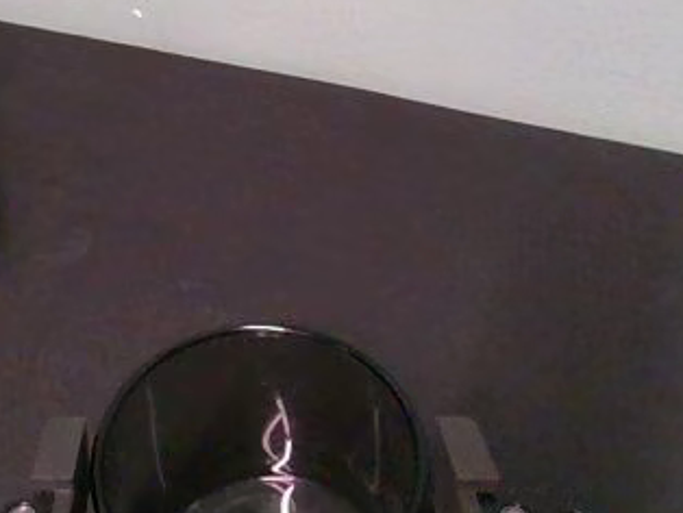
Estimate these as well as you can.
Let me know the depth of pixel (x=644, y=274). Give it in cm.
29.3 cm
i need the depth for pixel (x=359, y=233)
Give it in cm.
30.7 cm
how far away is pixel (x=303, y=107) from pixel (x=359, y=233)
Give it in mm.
86 mm
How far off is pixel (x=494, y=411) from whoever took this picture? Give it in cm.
25.1 cm
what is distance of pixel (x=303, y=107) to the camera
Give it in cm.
36.8 cm
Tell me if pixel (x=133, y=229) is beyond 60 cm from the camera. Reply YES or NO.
NO
